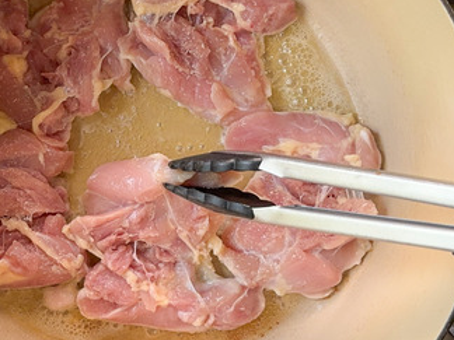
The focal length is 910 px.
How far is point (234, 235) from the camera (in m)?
0.522
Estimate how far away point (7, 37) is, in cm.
50.4
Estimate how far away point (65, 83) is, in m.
0.517
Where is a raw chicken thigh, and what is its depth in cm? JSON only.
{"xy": [154, 253], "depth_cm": 51.6}
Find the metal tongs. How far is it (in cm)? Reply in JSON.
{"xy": [380, 227], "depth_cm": 37.0}
